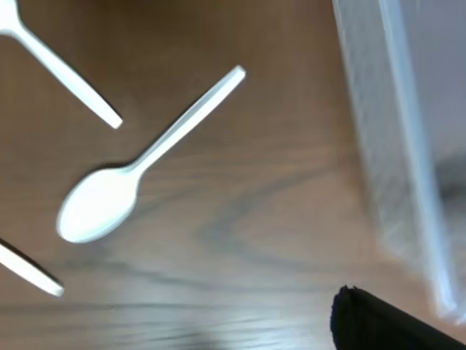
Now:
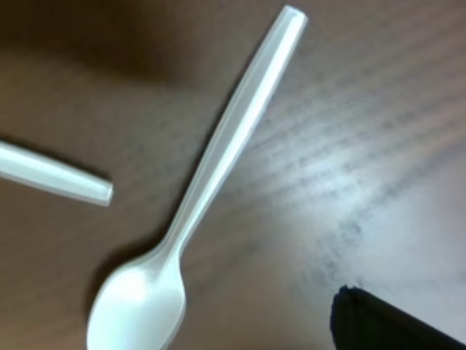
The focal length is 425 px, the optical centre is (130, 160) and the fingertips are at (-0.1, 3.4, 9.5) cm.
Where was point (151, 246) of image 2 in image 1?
[124, 168]
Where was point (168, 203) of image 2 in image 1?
[142, 147]
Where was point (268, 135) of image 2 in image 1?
[205, 133]
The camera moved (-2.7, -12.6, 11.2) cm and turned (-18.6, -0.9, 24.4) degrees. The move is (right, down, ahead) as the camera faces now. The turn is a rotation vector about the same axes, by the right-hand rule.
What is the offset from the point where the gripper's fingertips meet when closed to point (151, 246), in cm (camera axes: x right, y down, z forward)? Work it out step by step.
Same point in image 1: (124, 168)
Lens distortion: small
Without the rotation = (124, 168) rotated by (18.6, 0.9, -24.4) degrees = (104, 31)
Disparity in y = 31 - 246 = -215 px
Pixels from centre = 31 - 160 = -129 px
Depth = (focal length * move down - pixels from centre * move ahead) / disparity = (425 * (-12.6) - (-129) * 11.2) / (-215) = (-5355 - (-1444.8)) / (-215) = -3910.2 / (-215) = 18.2 cm
Right of the camera = (x - centre x) * depth / focal length = (151 - 130) * 18.2 / 425 = 0.9 cm
Down from the camera = (y - centre y) * depth / focal length = (246 - 160) * 18.2 / 425 = 3.7 cm
Offset = (right, down, depth) - fingertips = (0.9, 3.7, 18.2) - (-0.1, 3.4, 9.5) = (1.0, 0.3, 8.7) cm
Between the fingers? no
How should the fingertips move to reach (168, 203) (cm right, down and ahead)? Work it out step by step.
Same point in image 1: (142, 147)
Lens distortion: small
Without the rotation = (142, 147) rotated by (18.6, 0.9, -24.4) degrees = (112, 1)
Disparity in y = 1 - 203 = -202 px
Pixels from centre = 1 - 160 = -159 px
Depth = (focal length * move down - pixels from centre * move ahead) / disparity = (425 * (-12.6) - (-159) * 11.2) / (-202) = (-5355 - (-1780.8)) / (-202) = -3574.2 / (-202) = 17.7 cm
Right of the camera = (x - centre x) * depth / focal length = (168 - 130) * 17.7 / 425 = 1.6 cm
Down from the camera = (y - centre y) * depth / focal length = (203 - 160) * 17.7 / 425 = 1.8 cm
Offset = (right, down, depth) - fingertips = (1.6, 1.8, 17.7) - (-0.1, 3.4, 9.5) = (1.7, -1.6, 8.2) cm
Between the fingers? no
